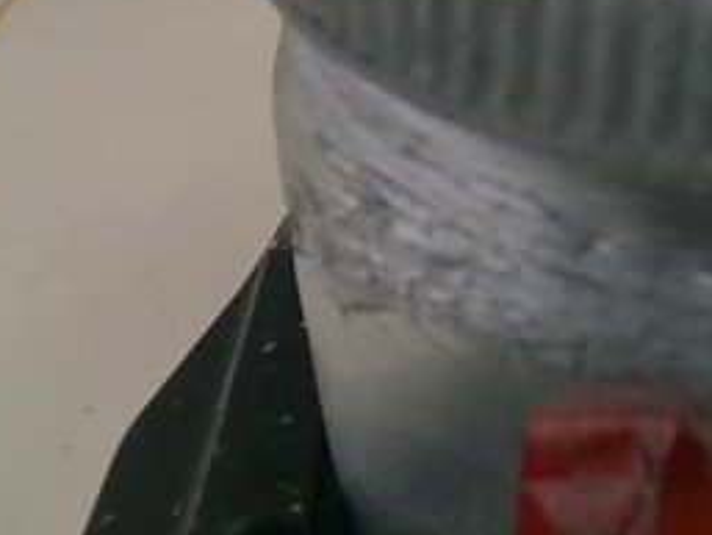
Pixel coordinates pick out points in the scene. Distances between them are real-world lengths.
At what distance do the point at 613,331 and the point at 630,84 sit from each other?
0.041ft

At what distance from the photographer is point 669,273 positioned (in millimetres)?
53

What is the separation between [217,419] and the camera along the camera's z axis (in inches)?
2.73

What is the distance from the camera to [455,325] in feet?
0.182

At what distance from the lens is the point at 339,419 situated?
6.4 centimetres

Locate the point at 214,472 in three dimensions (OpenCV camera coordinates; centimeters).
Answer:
(-0.8, 1.2, 6.6)

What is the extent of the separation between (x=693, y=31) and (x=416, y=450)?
0.026 m

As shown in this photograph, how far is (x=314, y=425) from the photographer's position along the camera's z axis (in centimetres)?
6.8

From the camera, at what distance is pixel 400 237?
0.182ft

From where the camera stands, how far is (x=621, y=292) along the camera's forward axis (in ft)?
0.174

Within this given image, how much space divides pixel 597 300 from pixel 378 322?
0.011m

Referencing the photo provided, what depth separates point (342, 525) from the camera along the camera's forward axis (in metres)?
0.067

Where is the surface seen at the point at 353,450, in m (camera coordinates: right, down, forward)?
(0.000, 0.010, 0.064)
